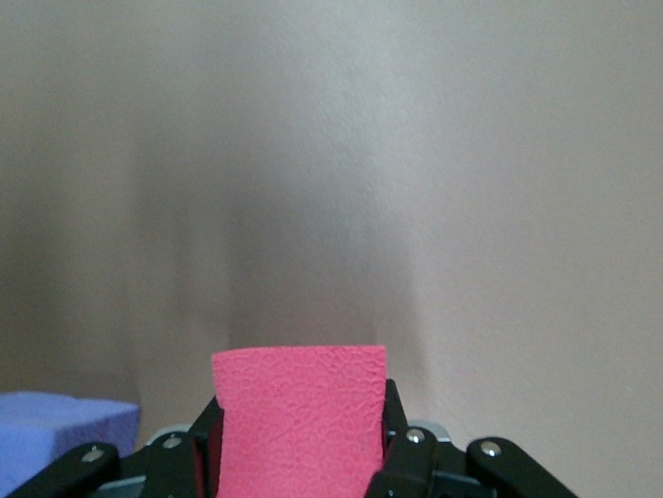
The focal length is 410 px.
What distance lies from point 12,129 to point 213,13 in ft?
0.449

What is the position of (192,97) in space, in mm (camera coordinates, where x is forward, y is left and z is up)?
(238, 81, 88)

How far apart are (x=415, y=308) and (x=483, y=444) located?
10.0 centimetres

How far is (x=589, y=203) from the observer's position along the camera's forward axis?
0.699ft

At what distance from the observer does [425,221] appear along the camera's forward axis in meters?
0.215

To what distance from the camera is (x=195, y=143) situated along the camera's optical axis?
232mm

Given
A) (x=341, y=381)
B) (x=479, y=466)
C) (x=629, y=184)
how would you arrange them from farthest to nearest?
(x=629, y=184) > (x=341, y=381) > (x=479, y=466)

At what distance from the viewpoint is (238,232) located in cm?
21.8

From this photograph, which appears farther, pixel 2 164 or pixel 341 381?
pixel 2 164

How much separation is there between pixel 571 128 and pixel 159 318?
0.800ft

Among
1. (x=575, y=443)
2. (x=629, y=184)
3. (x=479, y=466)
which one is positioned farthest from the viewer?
(x=629, y=184)

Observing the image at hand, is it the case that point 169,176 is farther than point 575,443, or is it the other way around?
point 169,176

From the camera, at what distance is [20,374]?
0.205 m

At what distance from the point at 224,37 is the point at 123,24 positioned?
2.58 inches

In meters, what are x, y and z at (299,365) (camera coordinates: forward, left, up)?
(0.135, 0.010, -0.038)

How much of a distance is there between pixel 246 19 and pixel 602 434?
295 mm

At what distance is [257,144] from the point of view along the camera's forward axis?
23.0cm

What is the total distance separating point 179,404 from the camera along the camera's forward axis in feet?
0.651

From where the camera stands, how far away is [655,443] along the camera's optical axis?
185 millimetres

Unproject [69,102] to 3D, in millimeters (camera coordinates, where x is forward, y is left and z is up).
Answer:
(241, 155, 87)

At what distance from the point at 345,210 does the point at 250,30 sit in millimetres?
130

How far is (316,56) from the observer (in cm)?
24.2
